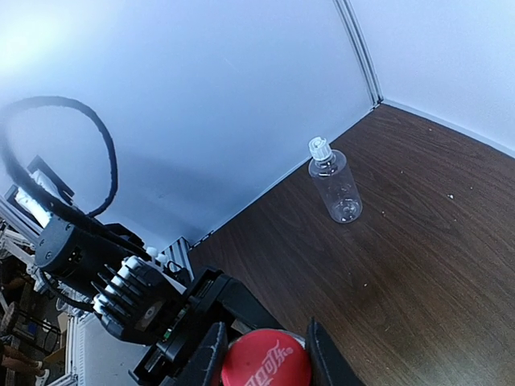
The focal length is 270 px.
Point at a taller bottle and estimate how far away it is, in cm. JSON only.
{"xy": [338, 187], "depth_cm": 45.6}
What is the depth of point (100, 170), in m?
0.559
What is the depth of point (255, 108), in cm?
65.3
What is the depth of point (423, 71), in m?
0.533
